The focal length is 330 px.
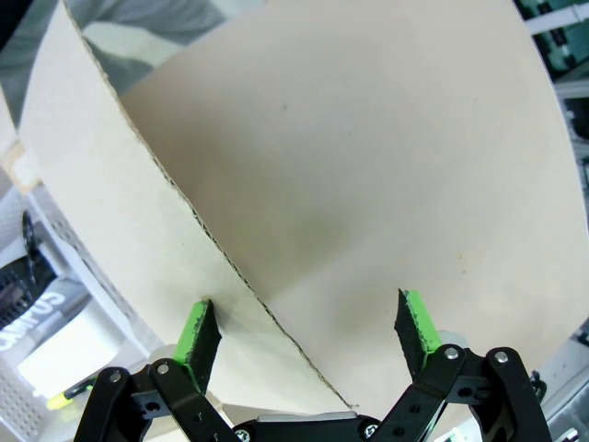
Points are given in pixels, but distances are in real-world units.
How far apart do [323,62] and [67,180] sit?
0.737ft

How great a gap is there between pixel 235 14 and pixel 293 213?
0.189 meters

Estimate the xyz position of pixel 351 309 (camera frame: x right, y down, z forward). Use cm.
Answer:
(5.7, 8.3, 33.0)

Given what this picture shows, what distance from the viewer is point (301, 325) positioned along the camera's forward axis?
329 millimetres

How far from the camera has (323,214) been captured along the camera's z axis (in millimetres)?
303

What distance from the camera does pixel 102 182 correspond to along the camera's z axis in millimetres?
134

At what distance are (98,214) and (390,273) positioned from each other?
268 millimetres

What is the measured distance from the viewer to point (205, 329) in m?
0.128

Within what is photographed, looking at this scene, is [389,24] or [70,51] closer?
[70,51]

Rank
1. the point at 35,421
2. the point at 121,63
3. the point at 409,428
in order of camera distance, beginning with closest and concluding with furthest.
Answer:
the point at 409,428
the point at 121,63
the point at 35,421

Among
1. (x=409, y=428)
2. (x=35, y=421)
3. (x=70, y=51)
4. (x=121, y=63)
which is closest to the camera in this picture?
(x=409, y=428)

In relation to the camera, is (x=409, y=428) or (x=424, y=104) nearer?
(x=409, y=428)

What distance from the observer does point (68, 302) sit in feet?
0.945

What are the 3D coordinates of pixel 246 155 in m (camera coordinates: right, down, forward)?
(-0.042, -0.063, 0.283)

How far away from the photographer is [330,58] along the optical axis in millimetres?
268

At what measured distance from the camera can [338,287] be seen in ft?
1.056

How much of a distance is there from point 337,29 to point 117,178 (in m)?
0.234

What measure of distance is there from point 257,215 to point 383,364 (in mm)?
221

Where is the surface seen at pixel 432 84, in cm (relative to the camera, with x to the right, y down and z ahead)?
(13.1, -13.7, 28.1)

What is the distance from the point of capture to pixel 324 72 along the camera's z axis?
0.271 meters

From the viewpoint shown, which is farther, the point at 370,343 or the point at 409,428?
the point at 370,343

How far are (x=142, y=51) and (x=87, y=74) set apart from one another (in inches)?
6.87

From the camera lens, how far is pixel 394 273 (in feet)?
1.064
